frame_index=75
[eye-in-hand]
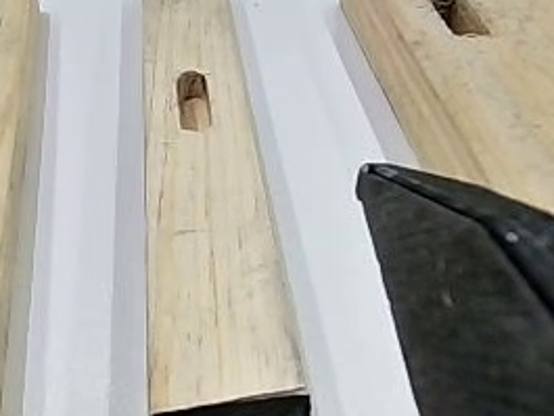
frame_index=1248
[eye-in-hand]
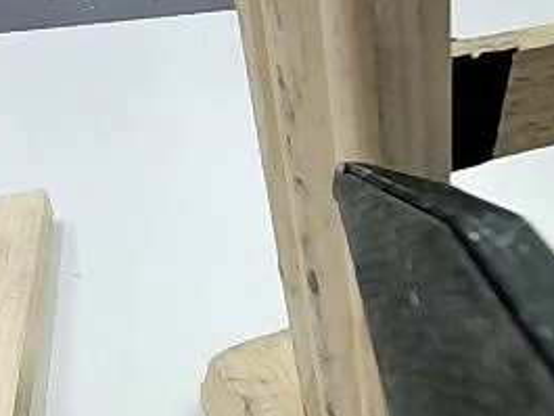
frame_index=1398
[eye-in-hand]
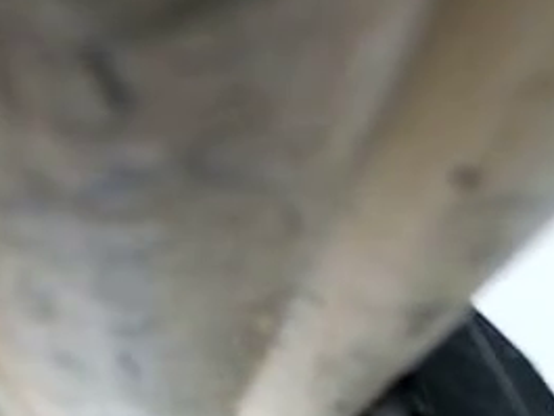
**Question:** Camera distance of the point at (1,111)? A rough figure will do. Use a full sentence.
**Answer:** Relative to the camera, the point at (1,111) sits at a depth of 38 millimeters.

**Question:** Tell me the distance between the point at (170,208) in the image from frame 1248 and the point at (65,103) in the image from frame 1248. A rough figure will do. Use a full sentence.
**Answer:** distance from the point at (170,208) in the image from frame 1248 to the point at (65,103) in the image from frame 1248 is roughly 116 millimeters

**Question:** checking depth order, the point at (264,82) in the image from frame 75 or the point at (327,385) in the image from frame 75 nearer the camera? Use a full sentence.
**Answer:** In the depth comparison of the point at (264,82) in the image from frame 75 and the point at (327,385) in the image from frame 75, the closer one is the point at (327,385) in the image from frame 75.

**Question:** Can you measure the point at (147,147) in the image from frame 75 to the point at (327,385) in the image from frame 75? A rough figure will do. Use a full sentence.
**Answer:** The point at (327,385) in the image from frame 75 lies at a distance from the point at (147,147) in the image from frame 75 of about 84 millimeters.

